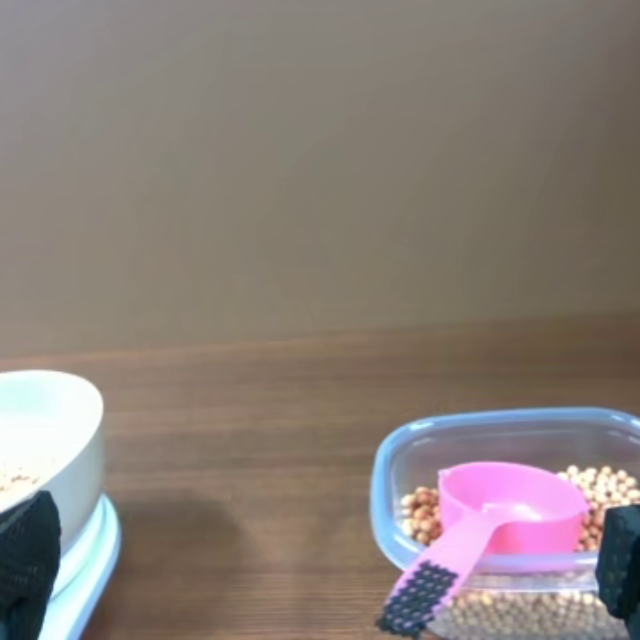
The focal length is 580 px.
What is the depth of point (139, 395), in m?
0.554
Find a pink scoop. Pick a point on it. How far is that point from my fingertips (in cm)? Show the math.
Where the fingertips would meet: at (337, 530), depth ≈ 9.5 cm
Pink scoop: at (516, 495), depth ≈ 32.5 cm
Forward = object depth - fingertip depth = 32.5 - 9.5 = 23.0 cm
Right of the fingertips ≈ 10.1 cm
Down from the fingertips ≈ 6.5 cm
Total distance = sqrt(forward^2 + right^2 + down^2) = sqrt(23.0^2 + 10.1^2 + 6.5^2) = 25.9 cm
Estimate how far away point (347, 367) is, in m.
0.568
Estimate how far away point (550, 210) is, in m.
0.580
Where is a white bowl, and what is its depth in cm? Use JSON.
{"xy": [8, 418], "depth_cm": 38.4}
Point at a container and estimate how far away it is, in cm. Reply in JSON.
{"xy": [528, 596], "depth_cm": 25.7}
